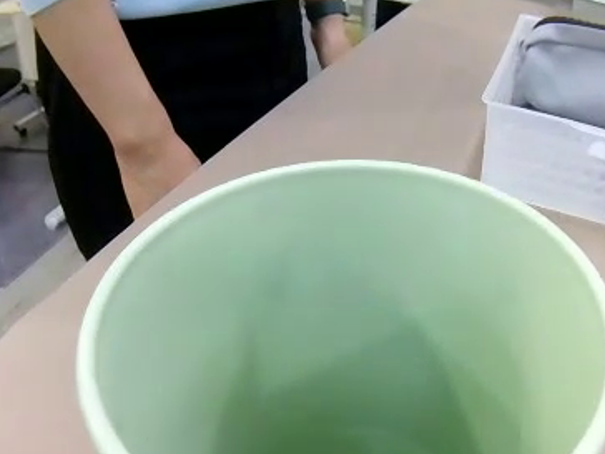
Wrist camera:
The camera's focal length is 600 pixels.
[INFO] point (599, 55) distance from lens: 51.2 cm
[INFO] d(point (599, 55), point (584, 296)): 51.6 cm
[INFO] depth at point (531, 100): 55.3 cm
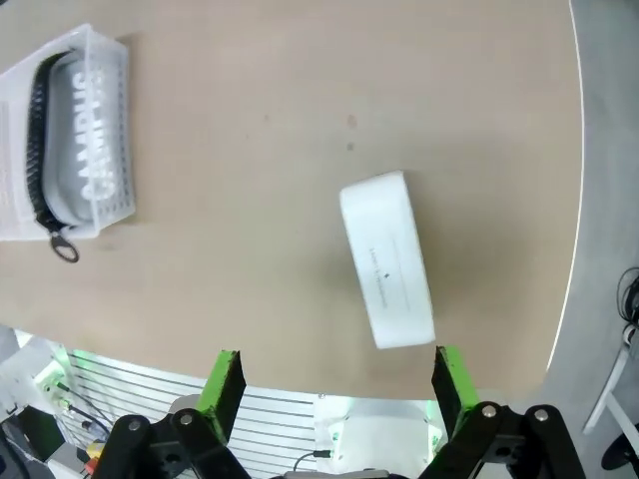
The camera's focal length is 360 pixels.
[INFO] point (293, 45) distance from lens: 29.4 cm
[INFO] d(point (398, 114), point (597, 257)): 123.9 cm
[INFO] depth at point (268, 320): 37.1 cm
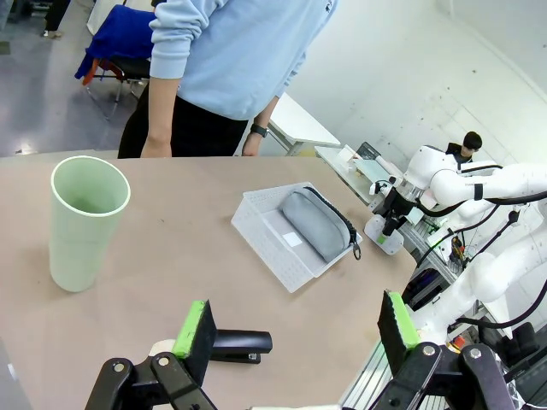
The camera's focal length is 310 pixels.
[INFO] point (312, 310) distance from lens: 58.0 cm
[INFO] d(point (140, 383), point (87, 393)): 27.7 cm
[INFO] depth at point (298, 173): 101.3 cm
